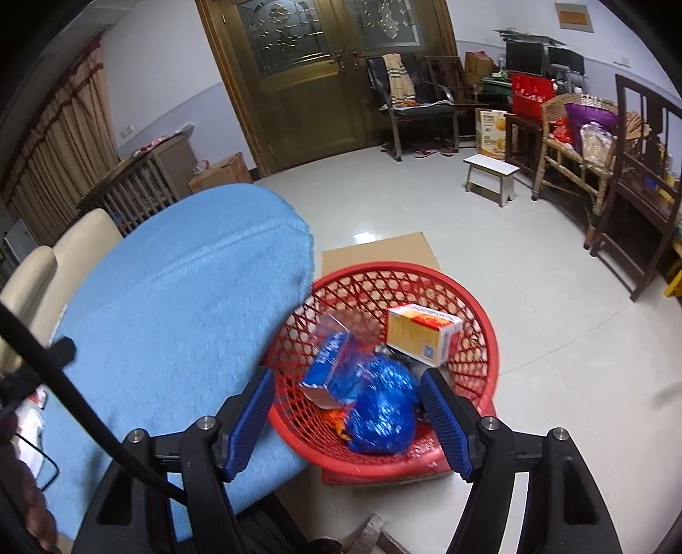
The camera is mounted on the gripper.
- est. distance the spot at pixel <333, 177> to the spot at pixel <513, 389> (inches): 74
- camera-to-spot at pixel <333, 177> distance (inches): 76
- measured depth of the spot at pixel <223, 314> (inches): 10
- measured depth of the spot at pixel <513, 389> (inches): 26
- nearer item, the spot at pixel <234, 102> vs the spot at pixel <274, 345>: spot at pixel <274, 345>
